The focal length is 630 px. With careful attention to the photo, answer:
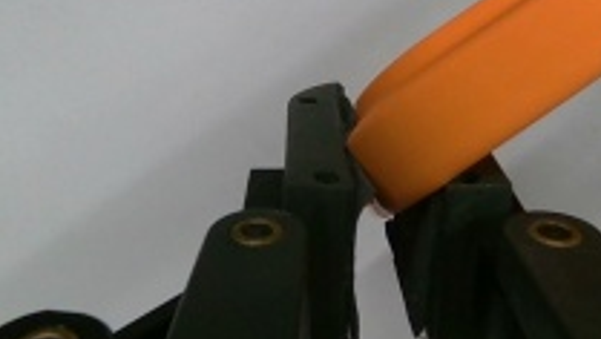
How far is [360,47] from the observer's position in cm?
27.6

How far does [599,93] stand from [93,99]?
0.222m

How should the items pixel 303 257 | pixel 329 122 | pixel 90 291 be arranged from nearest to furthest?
1. pixel 303 257
2. pixel 329 122
3. pixel 90 291

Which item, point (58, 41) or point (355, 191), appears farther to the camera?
point (58, 41)

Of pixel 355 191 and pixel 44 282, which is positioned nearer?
pixel 355 191

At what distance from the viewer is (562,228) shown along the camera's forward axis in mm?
77

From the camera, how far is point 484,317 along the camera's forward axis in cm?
8.6

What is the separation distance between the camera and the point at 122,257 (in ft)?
0.825

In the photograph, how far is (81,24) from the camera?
27.8cm

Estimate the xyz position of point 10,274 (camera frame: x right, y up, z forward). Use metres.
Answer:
(-0.113, -0.041, 0.249)

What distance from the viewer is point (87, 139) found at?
0.866ft

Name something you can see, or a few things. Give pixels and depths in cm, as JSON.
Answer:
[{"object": "tabletop", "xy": [10, 56], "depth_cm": 27.4}]

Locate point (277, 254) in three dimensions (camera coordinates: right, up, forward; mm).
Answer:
(-3, -10, 73)

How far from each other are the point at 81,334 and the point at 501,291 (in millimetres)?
52

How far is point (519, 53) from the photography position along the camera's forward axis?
8.5cm

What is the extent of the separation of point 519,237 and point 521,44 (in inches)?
1.08

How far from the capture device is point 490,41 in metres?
0.085

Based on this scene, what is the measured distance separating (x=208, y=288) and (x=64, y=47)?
0.778ft
